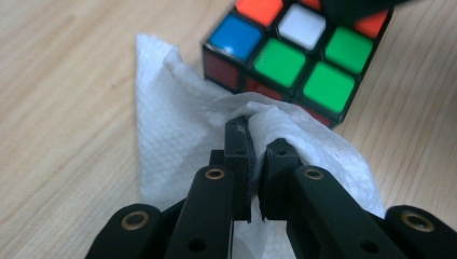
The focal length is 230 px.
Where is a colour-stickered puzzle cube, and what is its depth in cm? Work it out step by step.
Position in the image: (282, 53)
Opposite edges: (224, 19), (366, 70)
Apparent size = sqrt((366 - 224)^2 + (70 - 19)^2) = 151 px
Actual size: about 5.6 cm
Depth = focal length * actual size / apparent size = 230 * 5.6 / 151 = 8.5 cm
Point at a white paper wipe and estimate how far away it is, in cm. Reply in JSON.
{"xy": [185, 108], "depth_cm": 12.3}
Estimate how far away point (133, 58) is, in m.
0.14
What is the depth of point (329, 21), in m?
0.09
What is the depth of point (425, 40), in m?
0.16
